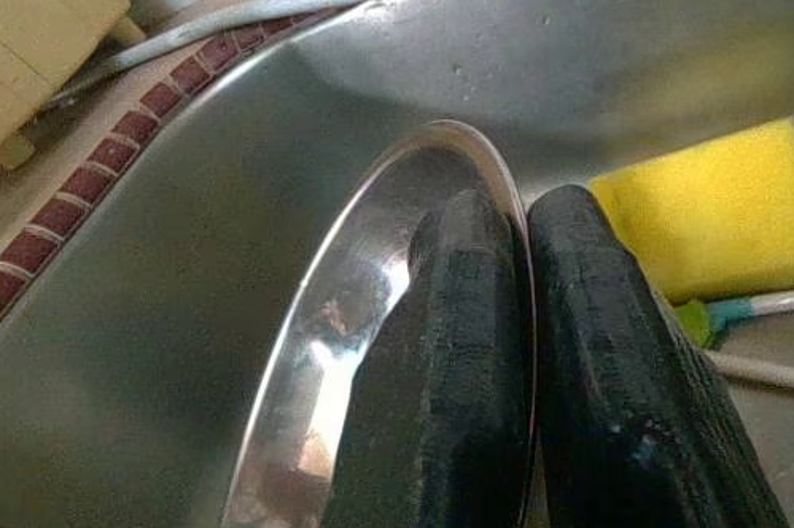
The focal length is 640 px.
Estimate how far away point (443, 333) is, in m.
0.064
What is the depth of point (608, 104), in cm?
27.5
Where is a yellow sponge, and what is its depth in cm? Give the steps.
Pixel: (718, 213)
Edge pixels: (692, 148), (737, 295)
Apparent size = sqrt((737 - 692)^2 + (295 - 148)^2) = 154 px
True size: about 6.3 cm
Distance = focal length * true size / apparent size = 640 * 6.3 / 154 = 26.2 cm
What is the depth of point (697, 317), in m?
0.253
